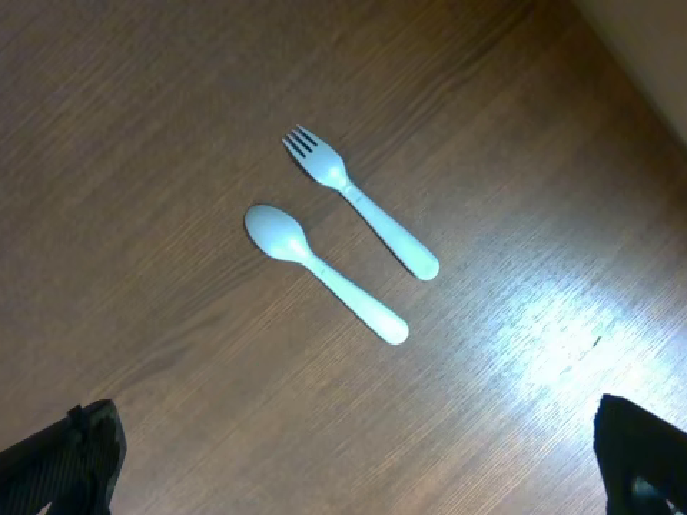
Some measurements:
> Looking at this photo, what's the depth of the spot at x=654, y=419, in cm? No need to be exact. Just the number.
8
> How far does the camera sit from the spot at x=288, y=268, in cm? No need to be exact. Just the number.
37
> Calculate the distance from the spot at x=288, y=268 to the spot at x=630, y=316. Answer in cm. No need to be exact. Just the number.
30
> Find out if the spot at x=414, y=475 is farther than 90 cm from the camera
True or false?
false
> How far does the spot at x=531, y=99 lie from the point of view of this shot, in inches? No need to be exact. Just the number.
15
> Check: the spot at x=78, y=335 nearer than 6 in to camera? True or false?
false
